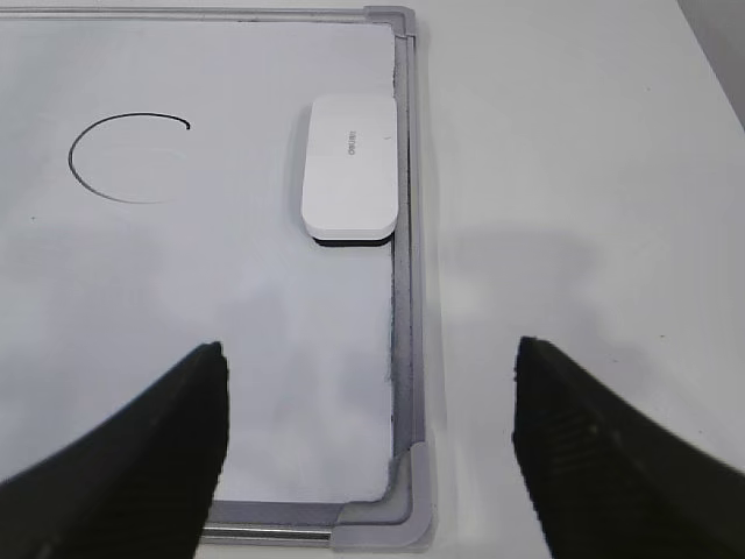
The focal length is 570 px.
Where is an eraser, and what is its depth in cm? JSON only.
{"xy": [349, 168], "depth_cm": 37.4}
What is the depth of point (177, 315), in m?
0.34
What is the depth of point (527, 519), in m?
0.28
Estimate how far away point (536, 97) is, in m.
0.47
